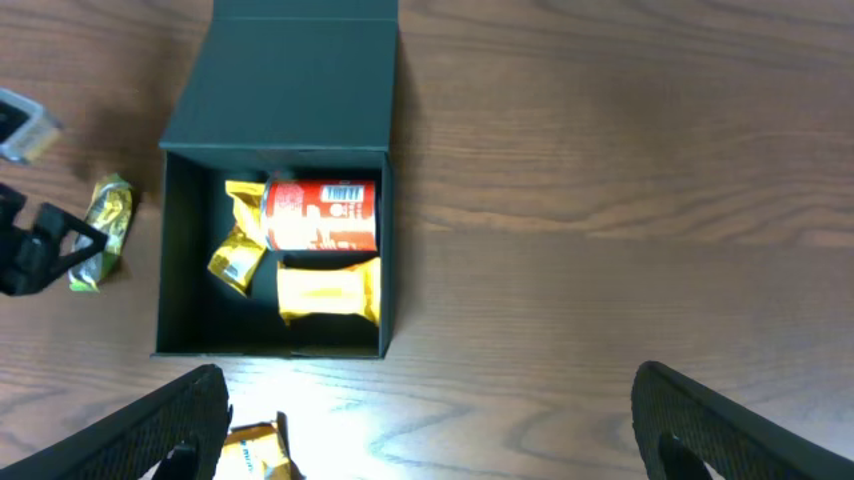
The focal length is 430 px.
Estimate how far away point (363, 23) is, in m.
0.463
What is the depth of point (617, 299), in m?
0.447
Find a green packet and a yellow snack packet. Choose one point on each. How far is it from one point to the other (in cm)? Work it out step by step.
Green packet: pixel (108, 215), depth ≈ 42.1 cm
Yellow snack packet: pixel (339, 292), depth ≈ 41.0 cm
Offset in the image plane ≈ 24.1 cm
Depth offset = 42.1 − 41.0 = 1.1 cm
Distance = √(offset in the image plane² + depth offset²) = √(24.1² + 1.1²) = 24.1 cm
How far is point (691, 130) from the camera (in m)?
0.460
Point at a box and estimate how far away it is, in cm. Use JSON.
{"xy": [283, 111], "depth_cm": 39.5}
